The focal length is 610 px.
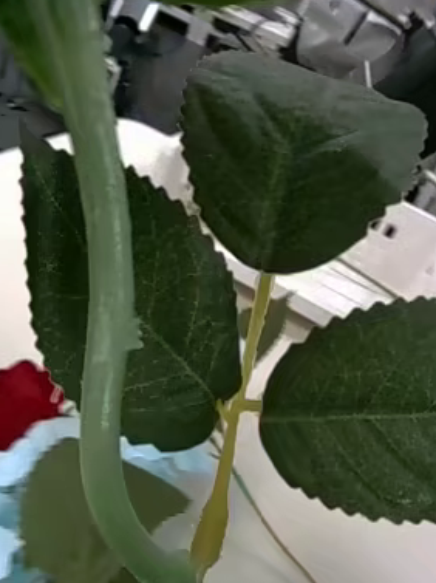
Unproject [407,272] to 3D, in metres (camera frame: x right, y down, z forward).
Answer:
(0.251, -0.023, 0.828)

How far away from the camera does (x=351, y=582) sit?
1.433ft

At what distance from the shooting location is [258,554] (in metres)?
0.426

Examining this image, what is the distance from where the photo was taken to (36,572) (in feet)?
0.938

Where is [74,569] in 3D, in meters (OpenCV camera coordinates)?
(-0.071, 0.138, 0.285)

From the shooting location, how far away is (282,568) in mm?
424

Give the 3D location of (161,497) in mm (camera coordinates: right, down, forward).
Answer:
(-28, 102, 291)

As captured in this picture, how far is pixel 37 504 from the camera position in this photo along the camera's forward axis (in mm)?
267

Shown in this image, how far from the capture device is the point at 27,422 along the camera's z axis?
1.199 feet

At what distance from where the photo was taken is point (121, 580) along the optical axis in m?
0.362

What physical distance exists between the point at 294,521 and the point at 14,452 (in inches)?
9.65

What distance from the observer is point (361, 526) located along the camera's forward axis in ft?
1.597

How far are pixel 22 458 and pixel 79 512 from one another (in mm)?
47

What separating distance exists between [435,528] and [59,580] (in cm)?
36.3

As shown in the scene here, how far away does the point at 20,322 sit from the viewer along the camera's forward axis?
0.538 meters
